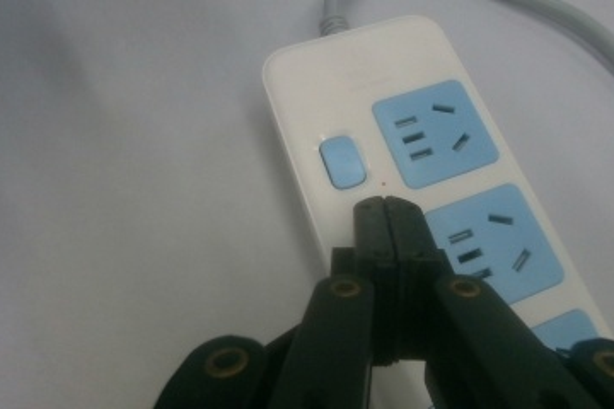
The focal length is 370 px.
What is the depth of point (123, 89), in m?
0.155
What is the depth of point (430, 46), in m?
0.135
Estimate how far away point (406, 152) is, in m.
0.120
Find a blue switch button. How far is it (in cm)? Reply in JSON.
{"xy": [345, 169], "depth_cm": 11.8}
